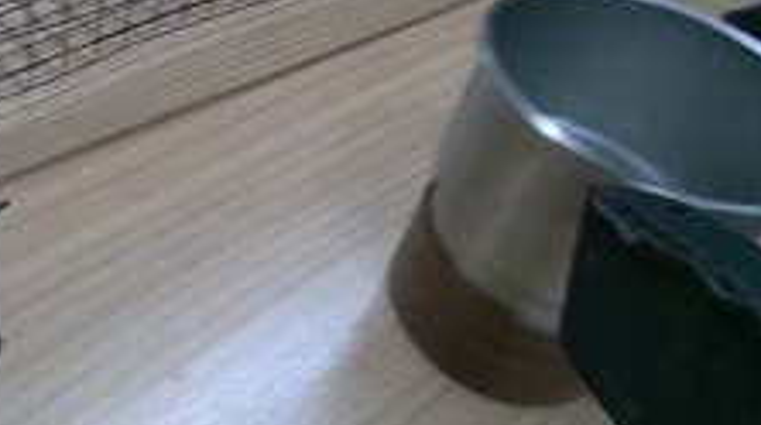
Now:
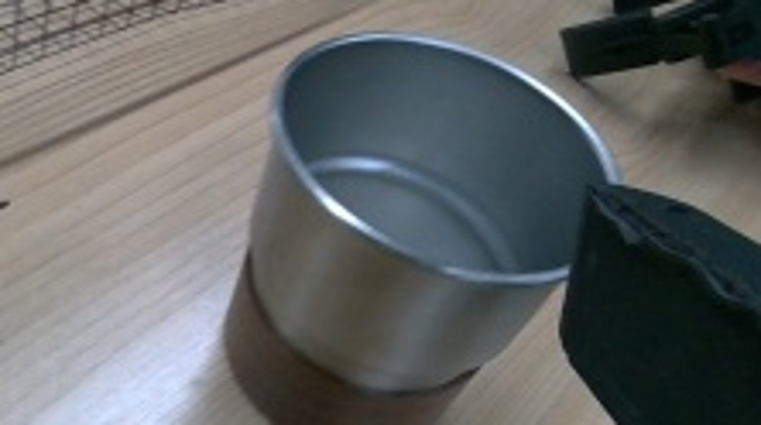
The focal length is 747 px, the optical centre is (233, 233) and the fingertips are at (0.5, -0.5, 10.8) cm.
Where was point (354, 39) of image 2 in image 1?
out of view
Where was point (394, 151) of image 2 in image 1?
[574, 108]
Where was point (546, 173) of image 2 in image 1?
[742, 134]
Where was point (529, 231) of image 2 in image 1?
[712, 189]
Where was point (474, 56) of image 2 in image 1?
[674, 10]
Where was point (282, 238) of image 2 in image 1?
[481, 171]
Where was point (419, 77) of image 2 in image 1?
[613, 31]
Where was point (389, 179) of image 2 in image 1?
[569, 134]
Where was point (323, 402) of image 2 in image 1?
[500, 346]
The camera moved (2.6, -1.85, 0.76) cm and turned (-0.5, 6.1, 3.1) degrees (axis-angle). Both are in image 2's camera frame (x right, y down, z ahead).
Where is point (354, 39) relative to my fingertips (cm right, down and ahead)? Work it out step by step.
In image 1: out of view, so can't triangulate
Depth by eye ≈ 18.6 cm
Right of the camera = (x - centre x) · depth / focal length = (354 - 233) · 18.6 / 747 = 3.0 cm
Down from the camera = (y - centre y) · depth / focal length = (39 - 233) · 18.6 / 747 = -4.8 cm
From the fingertips = (right, down, depth) - fingertips = (3.0, -4.8, 18.6) - (0.5, -0.5, 10.8) = (2.5, -4.3, 7.8) cm
Would the fingertips close on that exact spot? no
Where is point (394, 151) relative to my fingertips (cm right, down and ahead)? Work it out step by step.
In image 1: (574, 108)
Lens distortion: small
Without the rotation = (574, 108) rotated by (0.5, -6.1, -3.1) degrees = (475, 91)
Disparity in x = 475 - 394 = 81 px
Pixels from centre = 475 - 233 = 242 px
Depth = (focal length · move right - pixels from centre · move ahead) / disparity = (747 · 2.6 - 242 · 0.76) / 81 = (1942.2 - 183.92) / 81 = 1758.28 / 81 = 21.7 cm
Right of the camera = (x - centre x) · depth / focal length = (394 - 233) · 21.7 / 747 = 4.7 cm
Down from the camera = (y - centre y) · depth / focal length = (151 - 233) · 21.7 / 747 = -2.4 cm
From the fingertips = (right, down, depth) - fingertips = (4.7, -2.4, 21.7) - (0.5, -0.5, 10.8) = (4.2, -1.9, 10.9) cm
Would the fingertips close on that exact spot? no
